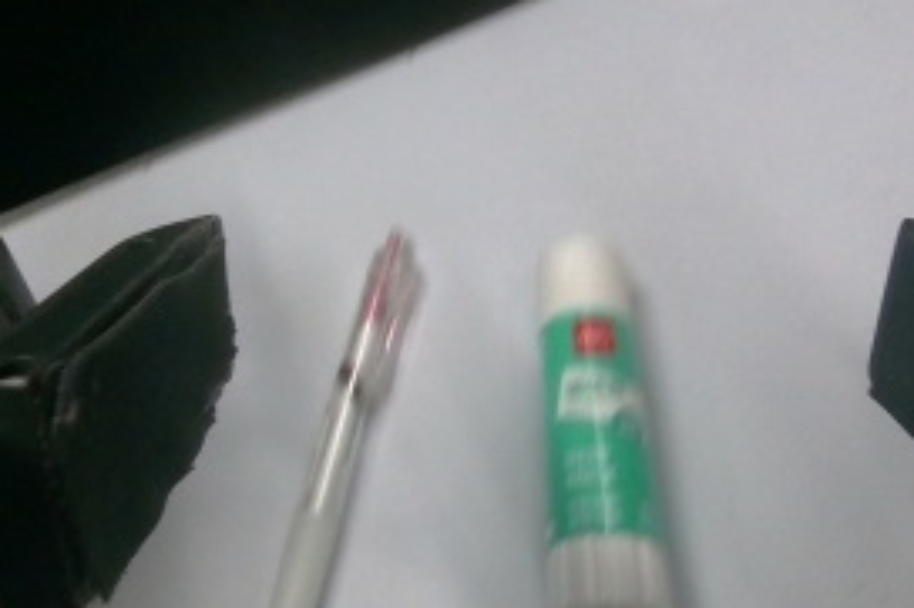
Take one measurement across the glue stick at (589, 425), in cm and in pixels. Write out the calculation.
True span ~ 2.5 cm
Edge pixels: (545, 427), (652, 424)
Apparent span = sqrt((652 - 545)**2 + (427 - 424)**2) = 107 px
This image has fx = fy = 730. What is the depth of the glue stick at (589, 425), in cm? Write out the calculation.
Depth = focal length * true span / apparent span = 730 * 2.5 / 107 = 17.1 cm
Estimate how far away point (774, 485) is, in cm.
17.3
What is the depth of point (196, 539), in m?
0.192
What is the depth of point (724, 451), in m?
0.181
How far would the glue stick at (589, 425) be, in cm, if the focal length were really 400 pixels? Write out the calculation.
Depth = focal length * true span / apparent span = 400 * 2.5 / 107 = 9.3 cm
